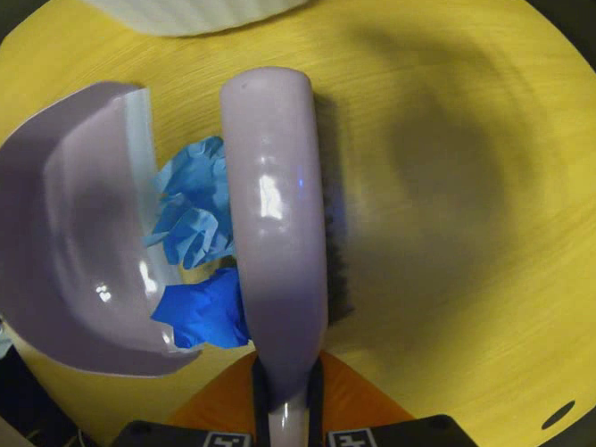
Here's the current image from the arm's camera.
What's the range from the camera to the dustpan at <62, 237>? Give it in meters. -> approximately 0.197 m
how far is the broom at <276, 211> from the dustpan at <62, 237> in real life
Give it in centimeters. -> approximately 23.3 cm
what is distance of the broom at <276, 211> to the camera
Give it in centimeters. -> approximately 9.5 cm
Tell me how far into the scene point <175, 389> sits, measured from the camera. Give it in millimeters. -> approximately 191 mm
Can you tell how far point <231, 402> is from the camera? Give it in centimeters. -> approximately 8.2 cm
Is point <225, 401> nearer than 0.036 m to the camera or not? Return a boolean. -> false
